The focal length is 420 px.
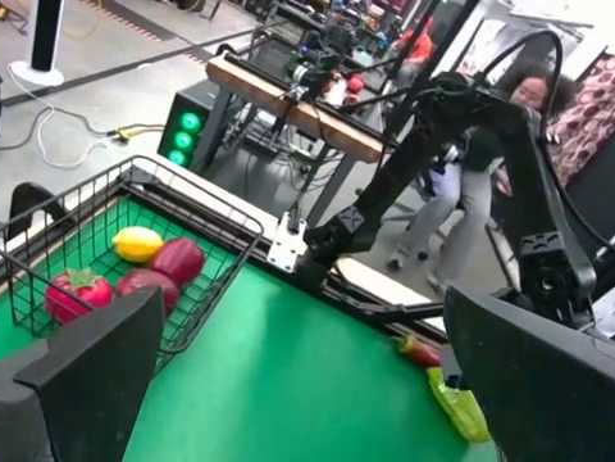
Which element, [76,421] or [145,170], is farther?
[145,170]

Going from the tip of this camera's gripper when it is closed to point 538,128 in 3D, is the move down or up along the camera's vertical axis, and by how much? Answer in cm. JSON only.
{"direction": "up", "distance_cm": 13.3}

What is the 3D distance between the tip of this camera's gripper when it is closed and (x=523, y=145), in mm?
459

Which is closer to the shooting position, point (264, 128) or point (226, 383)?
point (226, 383)

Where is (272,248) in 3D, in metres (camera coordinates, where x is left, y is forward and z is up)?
(0.065, 0.753, -0.031)

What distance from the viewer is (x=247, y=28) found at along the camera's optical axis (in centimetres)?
550.5

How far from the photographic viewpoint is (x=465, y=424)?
625 mm

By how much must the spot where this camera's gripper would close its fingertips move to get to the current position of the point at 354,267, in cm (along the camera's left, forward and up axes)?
(-9.1, 72.8, -5.3)

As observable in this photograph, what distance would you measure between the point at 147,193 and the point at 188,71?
3.488 m

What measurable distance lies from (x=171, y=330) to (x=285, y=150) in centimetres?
230.1

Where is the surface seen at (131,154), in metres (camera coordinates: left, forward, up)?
(1.028, 2.342, 0.445)

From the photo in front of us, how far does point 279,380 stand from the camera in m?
0.556

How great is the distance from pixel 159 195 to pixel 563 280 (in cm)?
60.9

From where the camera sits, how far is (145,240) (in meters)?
0.577

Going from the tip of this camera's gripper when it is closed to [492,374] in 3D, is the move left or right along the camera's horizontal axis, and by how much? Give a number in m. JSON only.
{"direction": "right", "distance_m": 0.038}

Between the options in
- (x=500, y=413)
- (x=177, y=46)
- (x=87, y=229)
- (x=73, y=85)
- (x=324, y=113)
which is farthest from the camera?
(x=177, y=46)

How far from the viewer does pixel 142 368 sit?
89 mm

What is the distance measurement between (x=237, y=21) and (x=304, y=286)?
581.0 cm

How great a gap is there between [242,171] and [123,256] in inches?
77.41

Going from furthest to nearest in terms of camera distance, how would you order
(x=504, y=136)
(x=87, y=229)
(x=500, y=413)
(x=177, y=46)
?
(x=177, y=46) → (x=87, y=229) → (x=504, y=136) → (x=500, y=413)

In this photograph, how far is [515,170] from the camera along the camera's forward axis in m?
0.491

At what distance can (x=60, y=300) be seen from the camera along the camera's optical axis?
0.430m

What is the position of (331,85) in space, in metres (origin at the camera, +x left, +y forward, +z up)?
(-0.107, 1.958, 0.679)

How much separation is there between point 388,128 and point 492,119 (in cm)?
129.3

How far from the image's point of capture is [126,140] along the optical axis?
7.976ft

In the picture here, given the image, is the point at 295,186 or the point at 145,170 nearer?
the point at 145,170

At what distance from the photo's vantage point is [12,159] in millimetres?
1849
